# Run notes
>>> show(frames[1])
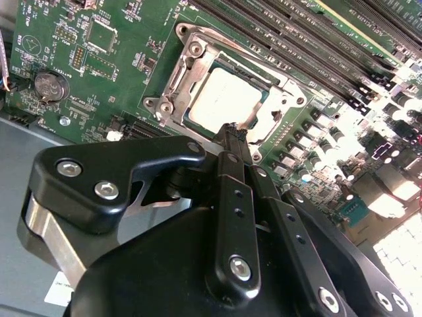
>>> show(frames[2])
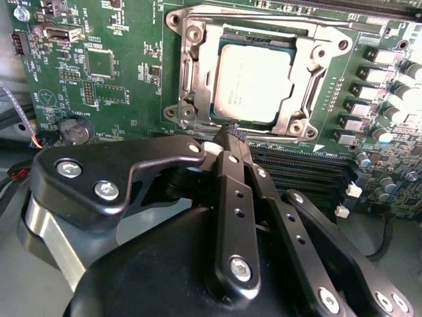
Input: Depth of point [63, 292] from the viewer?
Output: 13.3 centimetres
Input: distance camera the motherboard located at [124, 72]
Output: 16.2 centimetres
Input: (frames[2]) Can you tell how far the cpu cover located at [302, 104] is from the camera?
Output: 15.9 centimetres
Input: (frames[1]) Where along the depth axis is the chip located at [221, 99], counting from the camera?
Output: 18.0 centimetres
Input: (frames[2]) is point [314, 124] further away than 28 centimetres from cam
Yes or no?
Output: No
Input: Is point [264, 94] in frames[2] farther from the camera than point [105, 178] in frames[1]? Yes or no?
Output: Yes
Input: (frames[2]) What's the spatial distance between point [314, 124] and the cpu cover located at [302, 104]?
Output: 2.0 centimetres
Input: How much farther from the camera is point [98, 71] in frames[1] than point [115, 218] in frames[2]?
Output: 11.1 centimetres
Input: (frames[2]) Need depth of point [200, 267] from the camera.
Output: 6.7 centimetres
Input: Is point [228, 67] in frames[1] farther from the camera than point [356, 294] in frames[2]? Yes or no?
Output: Yes
